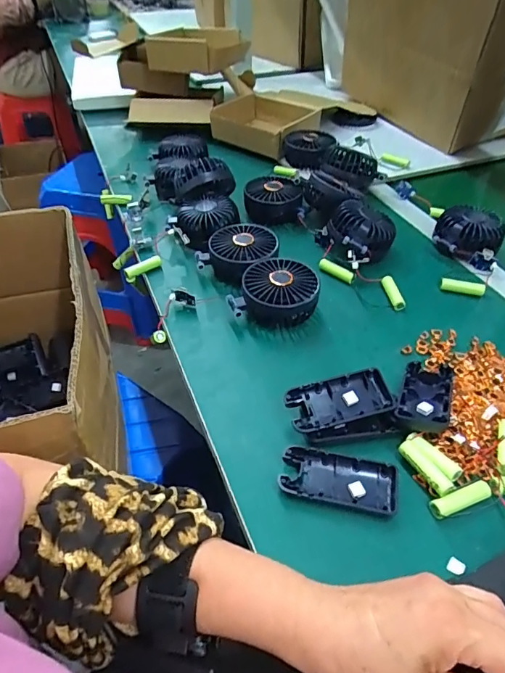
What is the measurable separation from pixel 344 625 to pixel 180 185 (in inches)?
22.33

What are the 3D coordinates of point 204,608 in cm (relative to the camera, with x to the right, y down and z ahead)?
(-2.7, 15.3, 25.0)

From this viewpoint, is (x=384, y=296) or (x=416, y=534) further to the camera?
(x=384, y=296)

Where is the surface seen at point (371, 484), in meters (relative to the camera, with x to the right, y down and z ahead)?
(0.100, 0.125, 0.373)

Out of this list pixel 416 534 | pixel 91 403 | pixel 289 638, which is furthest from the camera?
pixel 91 403

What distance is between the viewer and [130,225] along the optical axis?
644 millimetres

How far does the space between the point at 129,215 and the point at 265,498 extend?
46.7cm

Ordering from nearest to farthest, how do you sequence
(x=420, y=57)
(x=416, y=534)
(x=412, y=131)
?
(x=416, y=534)
(x=420, y=57)
(x=412, y=131)

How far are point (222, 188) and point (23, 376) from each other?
0.39 meters

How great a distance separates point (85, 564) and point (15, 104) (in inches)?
87.01

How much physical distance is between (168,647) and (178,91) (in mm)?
945

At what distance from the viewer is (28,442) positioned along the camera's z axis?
1.130 ft

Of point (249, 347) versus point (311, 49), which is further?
point (311, 49)

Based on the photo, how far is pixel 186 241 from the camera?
1.954 feet

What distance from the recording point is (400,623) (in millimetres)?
224

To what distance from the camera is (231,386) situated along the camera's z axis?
44.8 centimetres

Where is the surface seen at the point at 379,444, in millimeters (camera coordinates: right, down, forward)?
(113, 96, 397)

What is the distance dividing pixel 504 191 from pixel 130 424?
2.874 ft

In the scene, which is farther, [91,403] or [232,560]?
[91,403]

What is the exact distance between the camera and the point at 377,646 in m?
0.22

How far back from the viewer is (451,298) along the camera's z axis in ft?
1.77

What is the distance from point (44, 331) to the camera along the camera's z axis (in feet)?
2.22

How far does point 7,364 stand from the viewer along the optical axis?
64.9cm
